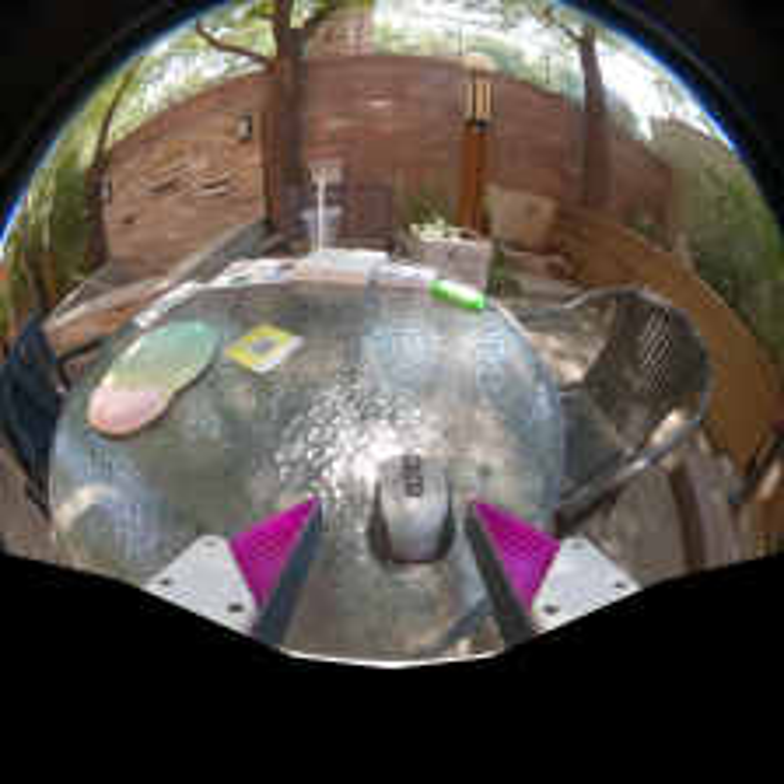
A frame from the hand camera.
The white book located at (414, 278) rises 1.9 cm from the tabletop.
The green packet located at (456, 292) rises 1.8 cm from the tabletop.
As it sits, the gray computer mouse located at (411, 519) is 3.4 cm tall.
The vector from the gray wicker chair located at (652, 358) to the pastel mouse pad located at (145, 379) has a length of 113.3 cm.
